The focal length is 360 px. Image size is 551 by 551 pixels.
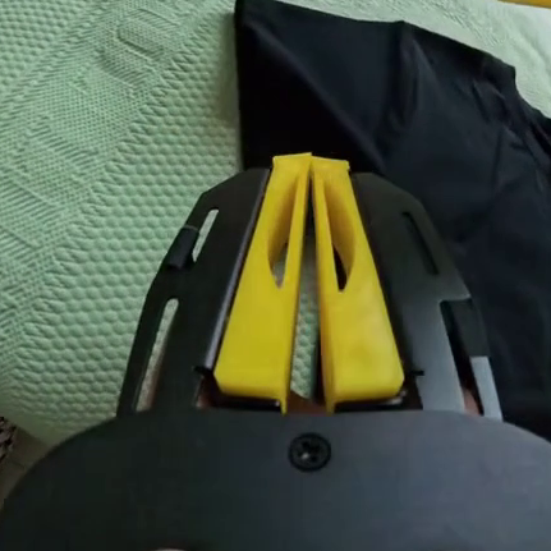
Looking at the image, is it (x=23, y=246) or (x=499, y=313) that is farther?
(x=499, y=313)

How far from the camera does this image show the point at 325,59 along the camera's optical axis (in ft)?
0.831

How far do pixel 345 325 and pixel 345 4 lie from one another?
1.149ft

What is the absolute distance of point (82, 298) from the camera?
19.9 cm

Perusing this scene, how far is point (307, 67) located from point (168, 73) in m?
0.109

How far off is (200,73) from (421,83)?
0.651 feet

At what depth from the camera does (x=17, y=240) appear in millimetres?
185

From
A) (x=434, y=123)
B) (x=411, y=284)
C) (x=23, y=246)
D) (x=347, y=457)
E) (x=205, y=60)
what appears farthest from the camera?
(x=434, y=123)

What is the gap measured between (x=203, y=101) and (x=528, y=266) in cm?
33.9

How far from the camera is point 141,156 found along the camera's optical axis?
8.50 inches

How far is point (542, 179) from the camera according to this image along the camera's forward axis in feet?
1.070

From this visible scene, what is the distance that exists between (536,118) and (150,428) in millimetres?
492

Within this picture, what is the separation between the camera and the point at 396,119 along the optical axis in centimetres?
26.3

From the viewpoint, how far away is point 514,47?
369 mm

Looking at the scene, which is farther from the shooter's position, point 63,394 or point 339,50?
point 339,50

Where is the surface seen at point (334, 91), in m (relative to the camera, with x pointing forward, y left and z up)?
(0.251, -0.045, 0.143)

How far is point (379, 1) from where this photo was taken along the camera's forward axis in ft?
0.988

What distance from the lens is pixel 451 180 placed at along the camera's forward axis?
27.9cm

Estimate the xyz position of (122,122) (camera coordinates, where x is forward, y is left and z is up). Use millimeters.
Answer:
(213, 105, 96)

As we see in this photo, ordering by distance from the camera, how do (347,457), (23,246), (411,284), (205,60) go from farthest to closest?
(205,60) > (23,246) > (411,284) > (347,457)

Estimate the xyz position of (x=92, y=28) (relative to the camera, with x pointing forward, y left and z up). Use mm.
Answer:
(207, 146, 173)

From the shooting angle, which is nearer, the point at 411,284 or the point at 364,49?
the point at 411,284

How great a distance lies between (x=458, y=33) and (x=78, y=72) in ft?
1.376
